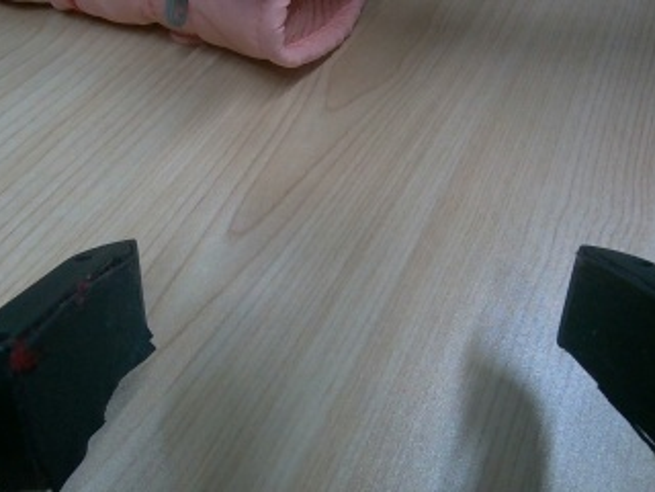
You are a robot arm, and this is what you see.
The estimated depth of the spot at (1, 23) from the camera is 18cm.
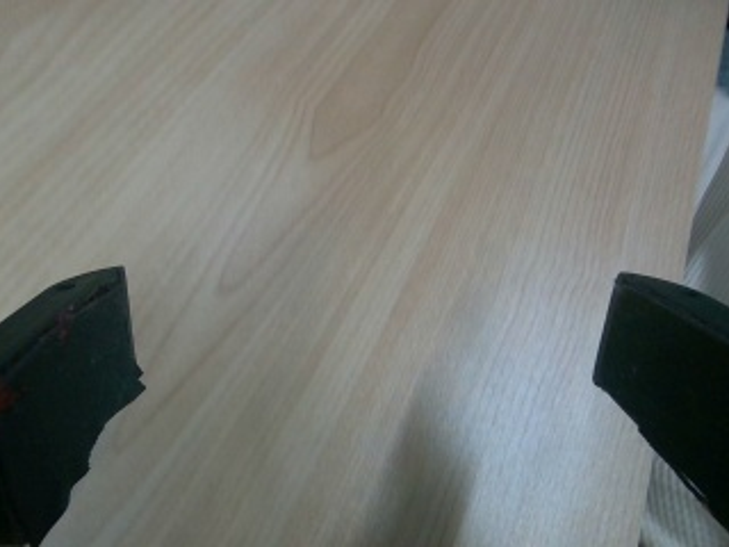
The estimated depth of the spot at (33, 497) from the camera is 6cm.
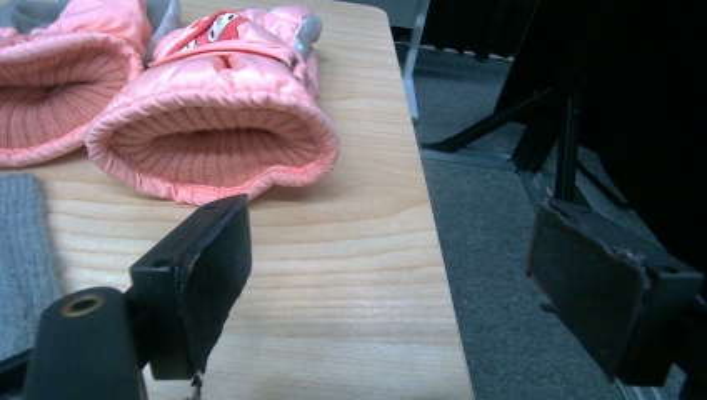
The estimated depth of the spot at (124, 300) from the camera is 6cm.
